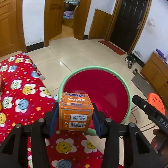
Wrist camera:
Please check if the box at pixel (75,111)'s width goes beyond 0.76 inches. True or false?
true
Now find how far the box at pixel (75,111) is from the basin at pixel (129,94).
It's about 9.3 inches.
